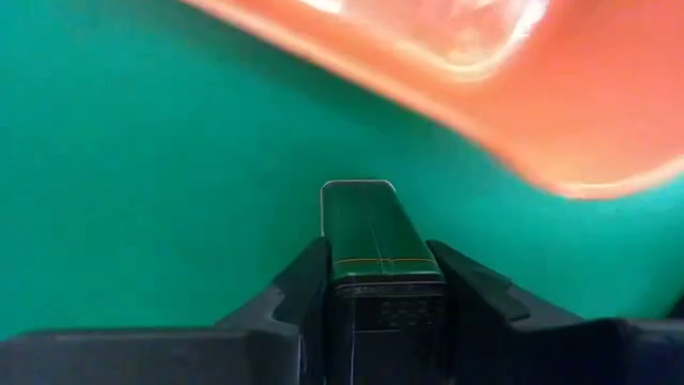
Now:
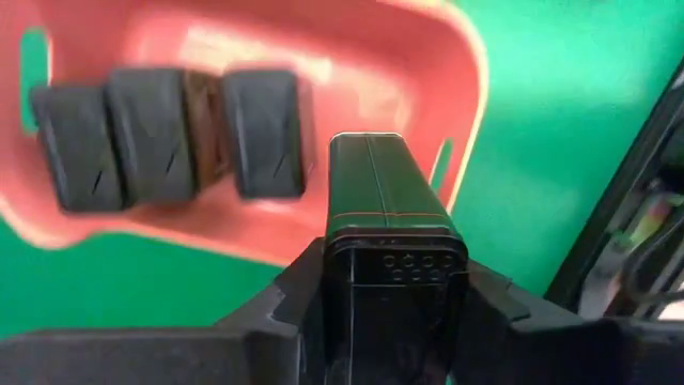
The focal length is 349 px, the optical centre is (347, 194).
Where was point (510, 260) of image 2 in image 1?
out of view
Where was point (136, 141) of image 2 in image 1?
out of view
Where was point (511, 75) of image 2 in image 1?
out of view
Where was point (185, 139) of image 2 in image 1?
out of view
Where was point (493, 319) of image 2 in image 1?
on the gripper
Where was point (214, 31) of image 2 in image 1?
out of view
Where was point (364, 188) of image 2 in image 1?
moved
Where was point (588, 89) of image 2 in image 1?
out of view
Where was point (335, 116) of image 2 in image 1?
out of view
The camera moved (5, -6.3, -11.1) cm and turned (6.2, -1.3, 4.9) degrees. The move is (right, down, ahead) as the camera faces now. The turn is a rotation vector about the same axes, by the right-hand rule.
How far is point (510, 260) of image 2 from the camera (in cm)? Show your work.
In image 1: out of view, so can't triangulate
Depth by eye: about 25.7 cm
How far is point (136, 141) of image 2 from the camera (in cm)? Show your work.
In image 1: out of view, so can't triangulate
Depth by eye: about 14.4 cm
